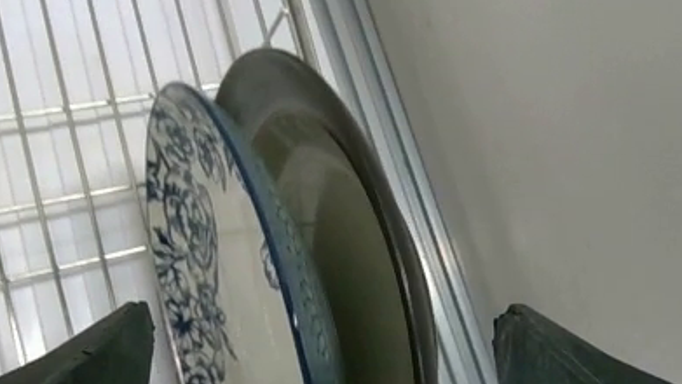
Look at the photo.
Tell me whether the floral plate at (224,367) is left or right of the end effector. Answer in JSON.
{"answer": "left"}
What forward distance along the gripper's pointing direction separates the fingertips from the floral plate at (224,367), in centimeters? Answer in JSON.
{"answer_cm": 8.7}
